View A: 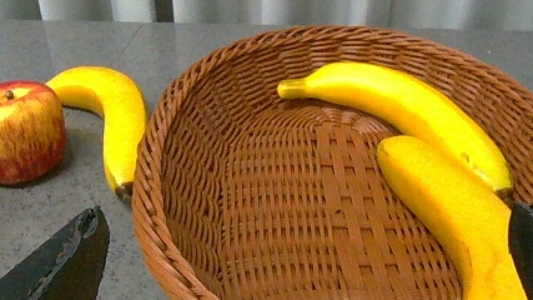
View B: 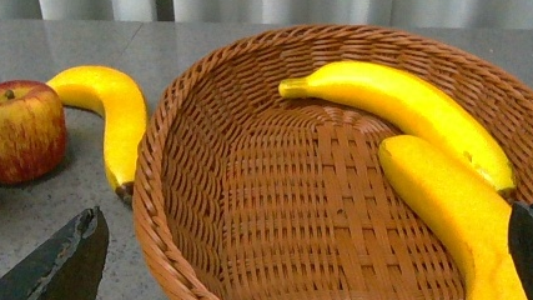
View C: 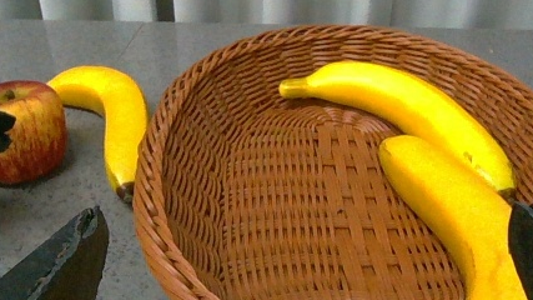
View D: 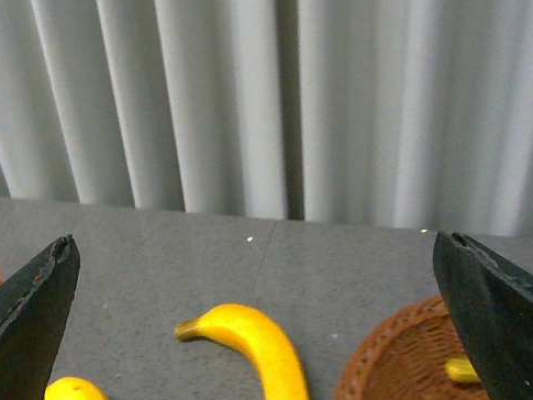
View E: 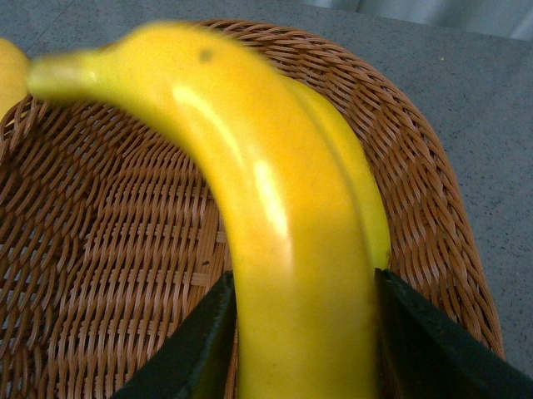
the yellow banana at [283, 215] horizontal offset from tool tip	0.4 cm left
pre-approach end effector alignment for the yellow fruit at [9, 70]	20.1 cm left, 3.3 cm up
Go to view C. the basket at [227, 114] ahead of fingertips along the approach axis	25.7 cm
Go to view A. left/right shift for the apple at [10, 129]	17.2 cm left
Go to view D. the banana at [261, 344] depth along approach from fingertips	16.0 cm
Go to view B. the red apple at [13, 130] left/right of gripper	Left
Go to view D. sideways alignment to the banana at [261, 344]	3.7 cm right
